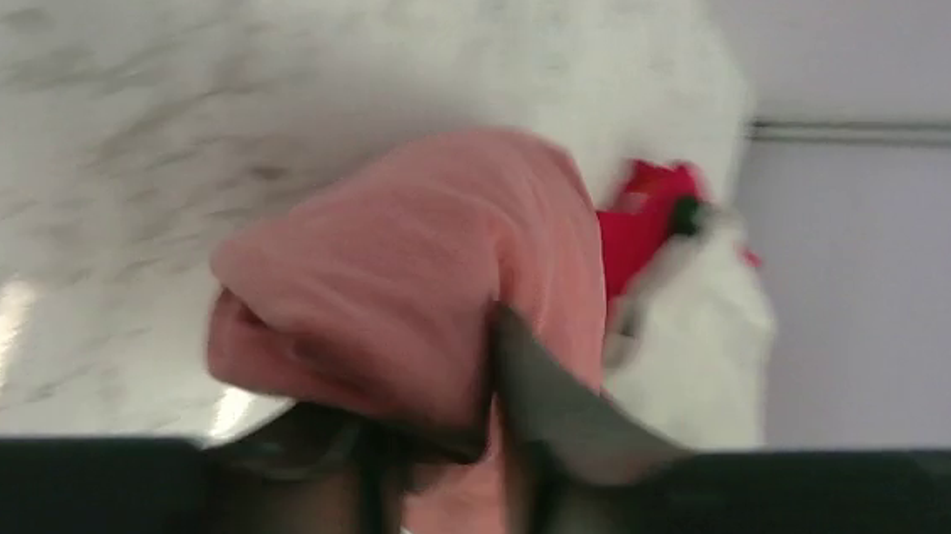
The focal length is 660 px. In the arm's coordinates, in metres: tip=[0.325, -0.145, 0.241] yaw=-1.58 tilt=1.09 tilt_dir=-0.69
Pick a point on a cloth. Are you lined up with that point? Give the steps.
Cloth: at (355, 303)
Where the gripper would land if lowered straight down: (79, 249)
Error right in the picture ≈ -0.038 m (measured in the arm's xy plane; from this camera angle, the point appears right of the landing spot)
Error up in the picture ≈ 0.013 m (measured in the arm's xy plane; from this camera angle, the point appears below the landing spot)
Picture right, in the arm's axes = (cos(yaw), sin(yaw)) = (cos(-1.58), sin(-1.58)) = (-0.009, -1.000)
Picture up, in the arm's axes = (-sin(yaw), cos(yaw)) = (1.000, -0.009)
Move = error right × picture right + error up × picture up = -0.038 × (-0.009, -1.000) + 0.013 × (1.000, -0.009) = (0.013, 0.038) m
Goal = tip + move = (0.325, -0.145) + (0.013, 0.038) = (0.338, -0.107) m
Length of the move = √(0.013² + 0.038²) = 0.040 m
Lined up (within 0.02 m)? 0.040 ≥ 0.02, so no
